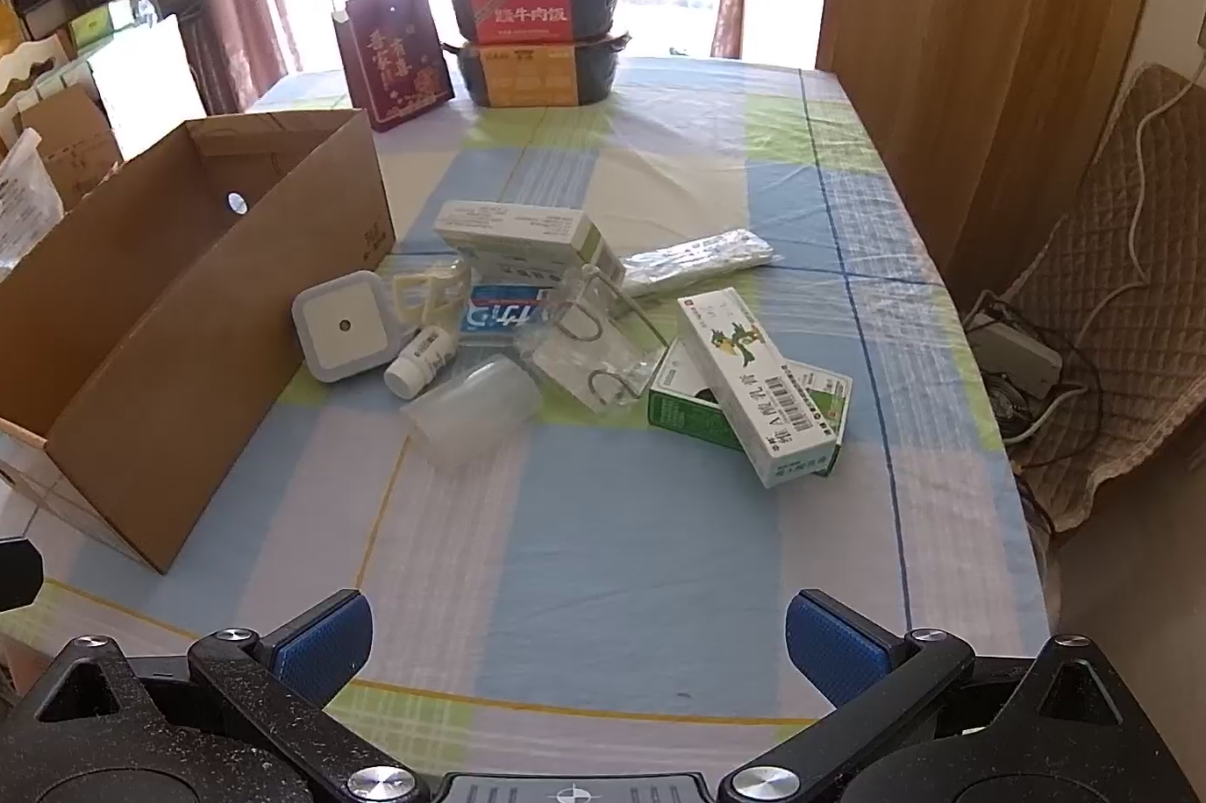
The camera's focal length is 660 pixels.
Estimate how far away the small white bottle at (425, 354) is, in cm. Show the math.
True size ≈ 5.3 cm
Opposite edges: (393, 392), (447, 331)
Size in pixels = √((447 − 393)² + (392 − 331)²) = 81 px
Distance from the camera = focal length × true size ÷ size in pixels = 660 × 5.3 ÷ 81 = 43.2 cm
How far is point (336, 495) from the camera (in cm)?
37.2
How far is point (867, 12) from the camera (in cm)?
65.6
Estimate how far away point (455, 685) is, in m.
0.303
